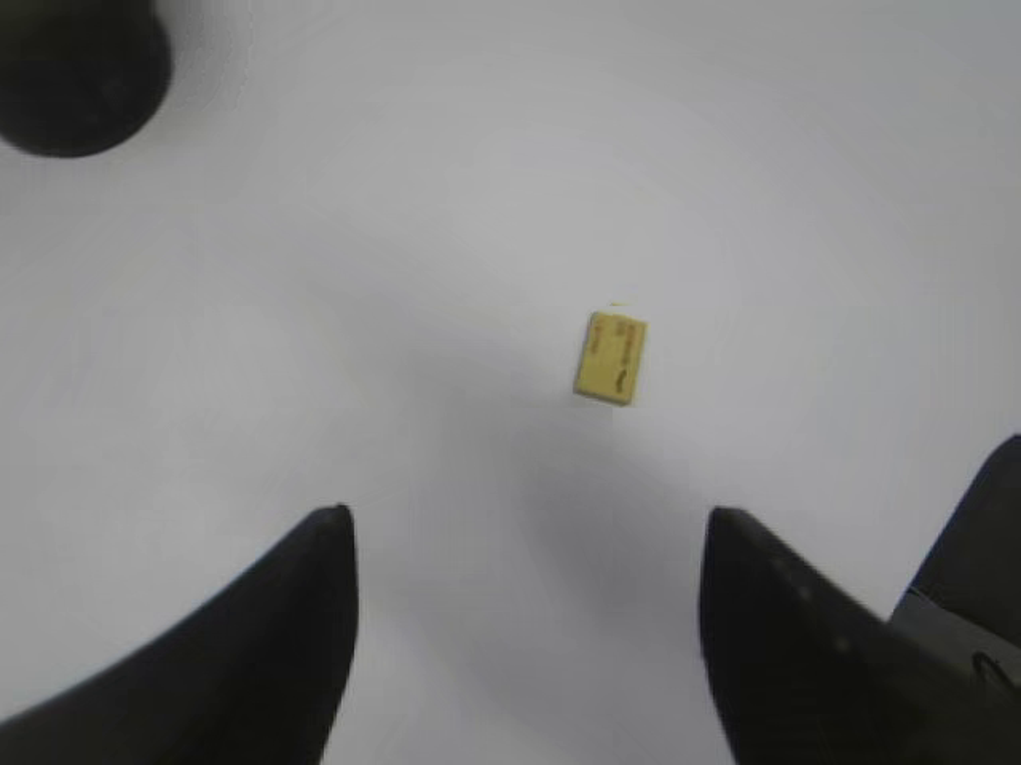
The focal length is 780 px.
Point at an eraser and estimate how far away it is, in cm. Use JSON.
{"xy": [613, 357], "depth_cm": 29.0}
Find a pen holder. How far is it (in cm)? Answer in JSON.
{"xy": [72, 61], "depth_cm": 27.0}
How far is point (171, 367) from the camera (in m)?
0.289
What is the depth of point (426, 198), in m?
0.312
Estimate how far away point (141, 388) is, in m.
0.287
